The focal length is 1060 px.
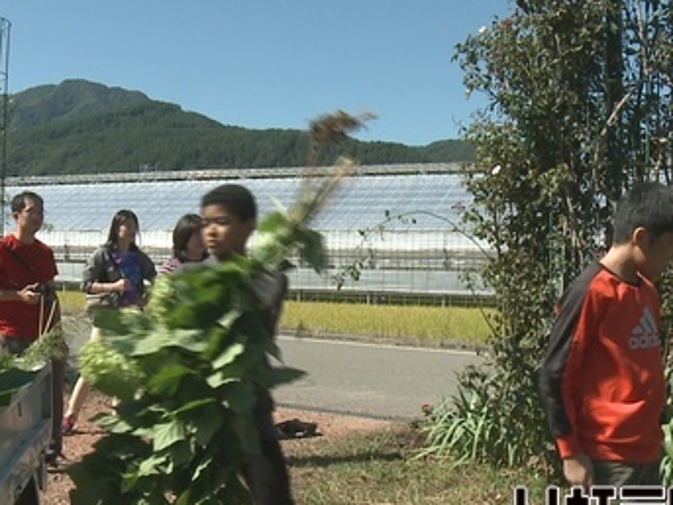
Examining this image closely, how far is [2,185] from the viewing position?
33.7 ft

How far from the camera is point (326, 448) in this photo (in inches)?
313

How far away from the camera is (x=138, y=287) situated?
24.7 feet

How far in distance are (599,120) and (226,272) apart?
14.6 ft

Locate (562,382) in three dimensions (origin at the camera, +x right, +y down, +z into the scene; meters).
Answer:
(0.79, 0.46, 3.83)

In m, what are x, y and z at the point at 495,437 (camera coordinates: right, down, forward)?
(1.03, 1.21, 7.08)

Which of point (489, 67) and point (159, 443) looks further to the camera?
point (489, 67)

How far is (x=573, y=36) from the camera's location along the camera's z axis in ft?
22.0

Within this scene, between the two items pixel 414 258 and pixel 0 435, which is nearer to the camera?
pixel 0 435

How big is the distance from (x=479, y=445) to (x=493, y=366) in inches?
20.8

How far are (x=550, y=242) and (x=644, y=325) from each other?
2.97m

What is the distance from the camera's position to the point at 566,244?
675cm

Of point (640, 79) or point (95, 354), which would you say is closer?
point (95, 354)

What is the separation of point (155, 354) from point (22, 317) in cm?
447

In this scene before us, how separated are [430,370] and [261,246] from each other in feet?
36.5

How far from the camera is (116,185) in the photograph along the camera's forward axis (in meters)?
35.6

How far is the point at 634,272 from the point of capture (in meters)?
3.93

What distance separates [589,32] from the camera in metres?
6.64

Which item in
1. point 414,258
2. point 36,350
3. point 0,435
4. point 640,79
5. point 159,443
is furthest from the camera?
point 414,258

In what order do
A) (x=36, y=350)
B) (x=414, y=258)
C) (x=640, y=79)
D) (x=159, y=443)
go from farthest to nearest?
(x=414, y=258) → (x=640, y=79) → (x=36, y=350) → (x=159, y=443)

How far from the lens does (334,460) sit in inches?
295

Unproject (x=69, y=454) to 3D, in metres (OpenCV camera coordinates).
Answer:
(-1.87, 1.42, 7.33)

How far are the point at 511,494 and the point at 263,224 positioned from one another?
409 cm
